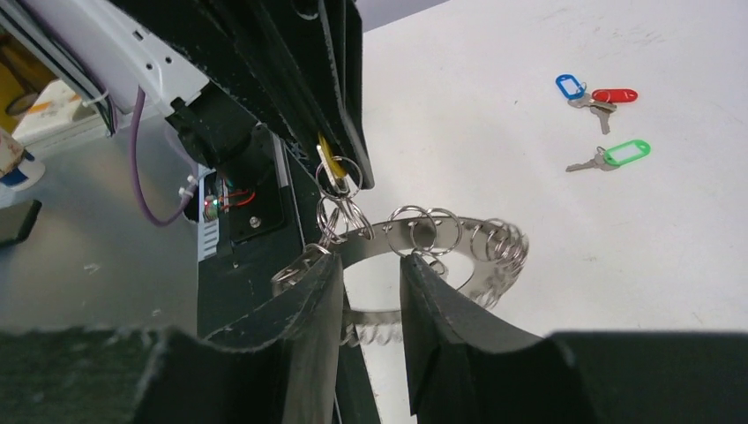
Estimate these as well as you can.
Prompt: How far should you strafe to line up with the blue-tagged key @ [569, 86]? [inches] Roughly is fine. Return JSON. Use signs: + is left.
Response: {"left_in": -10}

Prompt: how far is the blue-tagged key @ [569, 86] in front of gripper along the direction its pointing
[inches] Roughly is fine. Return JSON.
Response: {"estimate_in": 14}

